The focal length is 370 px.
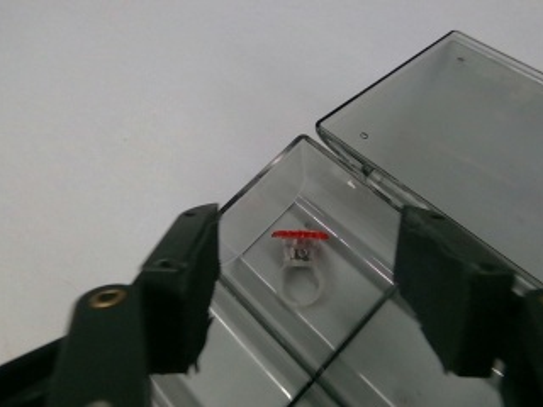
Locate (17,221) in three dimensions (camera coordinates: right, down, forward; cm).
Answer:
(-13.6, 1.0, 19.6)

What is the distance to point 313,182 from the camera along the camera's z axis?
0.178 metres

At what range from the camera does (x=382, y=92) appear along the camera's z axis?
19.2cm

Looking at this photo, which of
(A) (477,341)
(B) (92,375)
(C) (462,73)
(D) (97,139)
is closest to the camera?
(B) (92,375)

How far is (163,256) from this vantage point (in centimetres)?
7.5

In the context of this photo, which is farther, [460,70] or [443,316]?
[460,70]

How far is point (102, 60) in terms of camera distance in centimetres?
23.4

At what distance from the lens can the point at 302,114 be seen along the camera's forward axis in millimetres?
194

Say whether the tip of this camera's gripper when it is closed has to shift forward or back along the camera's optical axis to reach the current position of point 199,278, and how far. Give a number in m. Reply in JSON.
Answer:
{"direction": "back", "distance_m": 0.035}

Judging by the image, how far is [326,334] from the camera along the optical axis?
5.97 inches

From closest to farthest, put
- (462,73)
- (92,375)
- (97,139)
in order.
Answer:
(92,375), (462,73), (97,139)

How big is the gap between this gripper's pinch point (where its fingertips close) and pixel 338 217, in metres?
0.061

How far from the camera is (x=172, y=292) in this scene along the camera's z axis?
0.067m

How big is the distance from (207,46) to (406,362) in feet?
0.653

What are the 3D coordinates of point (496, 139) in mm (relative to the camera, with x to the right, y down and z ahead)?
(105, -30, 172)

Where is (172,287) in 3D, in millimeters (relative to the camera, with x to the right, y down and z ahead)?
(-18, 15, 67)

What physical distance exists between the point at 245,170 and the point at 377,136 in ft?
0.222

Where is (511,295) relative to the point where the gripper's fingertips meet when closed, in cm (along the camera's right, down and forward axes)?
(3.6, 1.1, -4.4)

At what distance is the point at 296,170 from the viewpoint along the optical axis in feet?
0.594

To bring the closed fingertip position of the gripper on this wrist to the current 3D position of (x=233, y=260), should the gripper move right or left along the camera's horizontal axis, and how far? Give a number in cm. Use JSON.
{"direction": "left", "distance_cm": 2.6}

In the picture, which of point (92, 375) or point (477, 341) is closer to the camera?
point (92, 375)

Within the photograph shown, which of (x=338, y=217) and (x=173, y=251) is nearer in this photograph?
(x=173, y=251)

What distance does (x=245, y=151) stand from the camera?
19.1cm

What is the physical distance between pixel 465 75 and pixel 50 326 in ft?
0.780

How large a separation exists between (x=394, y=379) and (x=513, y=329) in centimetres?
8.6

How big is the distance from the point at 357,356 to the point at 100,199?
147mm

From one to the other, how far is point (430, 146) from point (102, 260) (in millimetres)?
167
